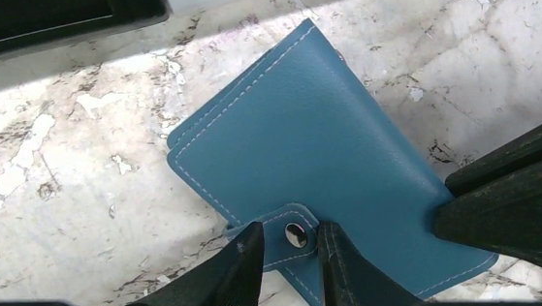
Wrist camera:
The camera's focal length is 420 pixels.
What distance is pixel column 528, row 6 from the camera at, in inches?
7.1 inches
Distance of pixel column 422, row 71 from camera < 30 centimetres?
yes
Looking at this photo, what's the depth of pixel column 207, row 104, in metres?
0.144 metres
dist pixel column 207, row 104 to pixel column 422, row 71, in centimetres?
9.5 centimetres
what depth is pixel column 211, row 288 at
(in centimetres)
8.6 centimetres
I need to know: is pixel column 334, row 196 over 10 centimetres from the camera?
yes
